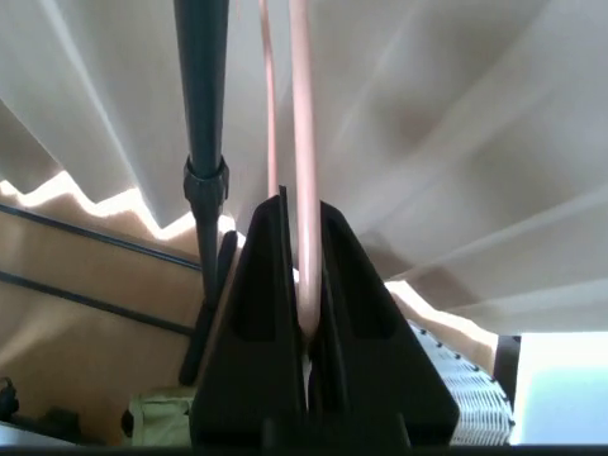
[request] Camera distance of the point at (120,221) in millimeters?
[reply] 996 millimeters
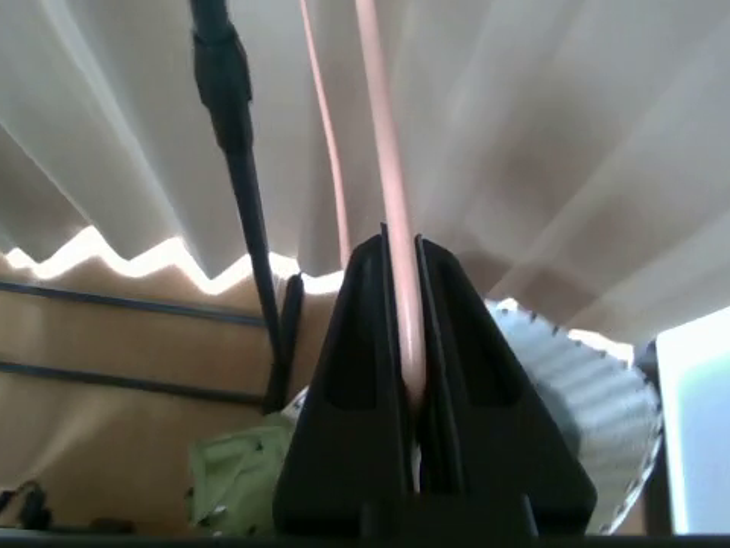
[request] Camera distance of the point at (584,180) in millimeters?
[reply] 678 millimeters
